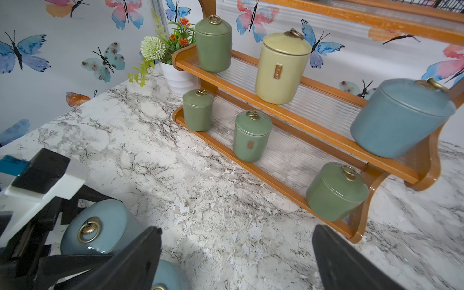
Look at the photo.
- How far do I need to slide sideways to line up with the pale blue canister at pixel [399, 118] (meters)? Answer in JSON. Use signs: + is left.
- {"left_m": -0.192}
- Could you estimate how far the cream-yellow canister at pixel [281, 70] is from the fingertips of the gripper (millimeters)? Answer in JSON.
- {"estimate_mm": 235}
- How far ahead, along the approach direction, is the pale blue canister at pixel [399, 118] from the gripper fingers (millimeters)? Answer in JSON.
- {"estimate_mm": 125}
